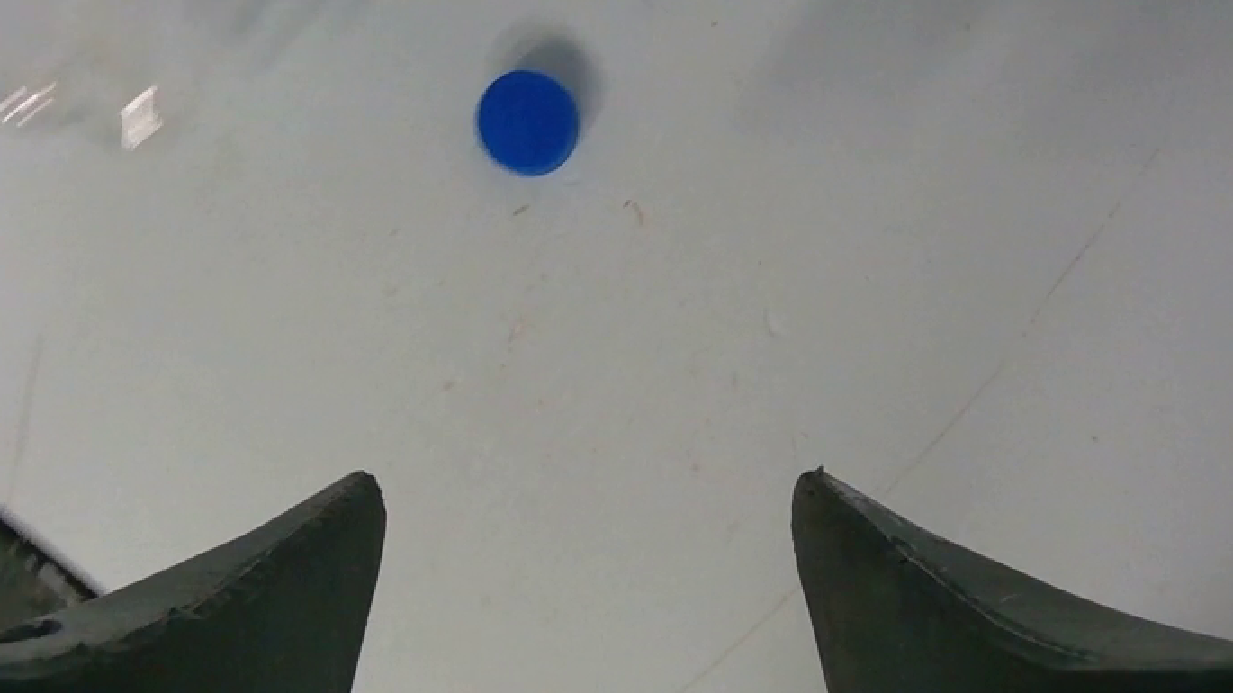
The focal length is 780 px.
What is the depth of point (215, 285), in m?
0.263
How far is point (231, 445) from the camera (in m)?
0.277
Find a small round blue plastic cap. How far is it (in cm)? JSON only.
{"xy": [526, 116], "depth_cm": 22.9}
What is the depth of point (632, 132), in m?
0.236
